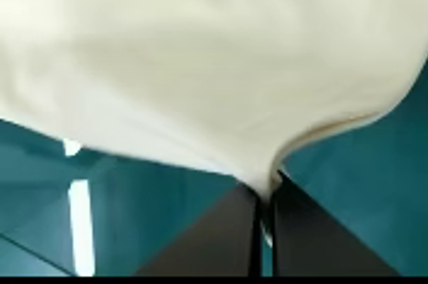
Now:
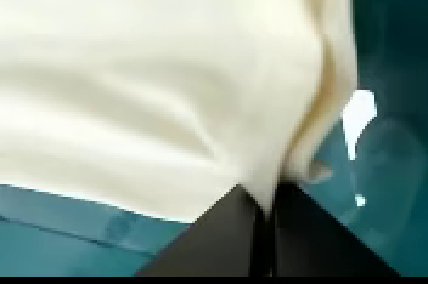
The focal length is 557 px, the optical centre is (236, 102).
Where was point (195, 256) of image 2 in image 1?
on the gripper
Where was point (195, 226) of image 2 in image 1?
on the gripper
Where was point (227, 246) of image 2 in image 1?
on the gripper
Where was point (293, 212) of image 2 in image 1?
on the gripper
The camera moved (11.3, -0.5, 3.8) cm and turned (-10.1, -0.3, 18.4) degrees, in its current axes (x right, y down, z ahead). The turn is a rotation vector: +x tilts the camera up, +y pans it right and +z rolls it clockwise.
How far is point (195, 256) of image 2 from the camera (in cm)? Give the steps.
Match in image 1: it moves with the camera, so can't triangulate
Estimated depth ~ 11.1 cm
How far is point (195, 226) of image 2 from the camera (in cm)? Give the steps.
Match in image 1: it moves with the camera, so can't triangulate
Estimated depth ~ 12.6 cm
